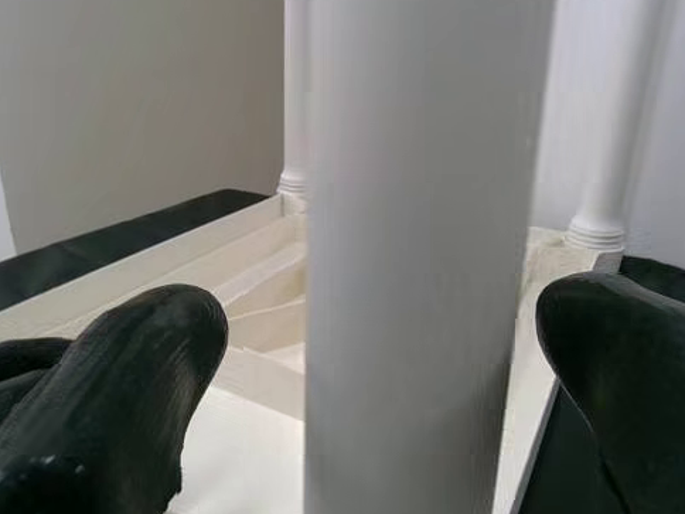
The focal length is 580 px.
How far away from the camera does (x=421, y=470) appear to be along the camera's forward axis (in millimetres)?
90

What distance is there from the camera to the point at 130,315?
79 millimetres

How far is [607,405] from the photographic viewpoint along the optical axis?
0.08 meters

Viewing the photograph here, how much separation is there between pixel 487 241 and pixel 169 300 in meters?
0.05

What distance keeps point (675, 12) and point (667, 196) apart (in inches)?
6.09

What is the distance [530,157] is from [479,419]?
1.64 inches

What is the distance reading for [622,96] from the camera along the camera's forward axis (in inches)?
18.38

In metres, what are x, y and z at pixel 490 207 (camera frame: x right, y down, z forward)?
(0.021, -0.007, 0.082)

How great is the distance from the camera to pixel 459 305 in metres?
0.08

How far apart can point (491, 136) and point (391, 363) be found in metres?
0.04

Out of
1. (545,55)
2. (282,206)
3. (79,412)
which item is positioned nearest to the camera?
(79,412)

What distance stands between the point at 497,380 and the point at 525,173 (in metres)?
0.03

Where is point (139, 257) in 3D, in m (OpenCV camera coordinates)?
(-0.163, 0.000, 0.457)

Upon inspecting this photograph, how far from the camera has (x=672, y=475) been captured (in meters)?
0.07

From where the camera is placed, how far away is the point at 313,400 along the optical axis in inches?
3.77

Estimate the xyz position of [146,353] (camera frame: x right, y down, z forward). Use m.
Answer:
(-0.025, 0.012, 0.073)

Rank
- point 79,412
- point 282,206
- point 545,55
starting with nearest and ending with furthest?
1. point 79,412
2. point 545,55
3. point 282,206

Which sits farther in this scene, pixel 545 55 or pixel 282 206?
pixel 282 206

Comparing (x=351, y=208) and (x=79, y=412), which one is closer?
(x=79, y=412)

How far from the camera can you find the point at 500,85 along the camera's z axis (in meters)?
0.08

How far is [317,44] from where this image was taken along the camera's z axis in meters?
0.08

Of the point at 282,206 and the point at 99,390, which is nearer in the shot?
the point at 99,390
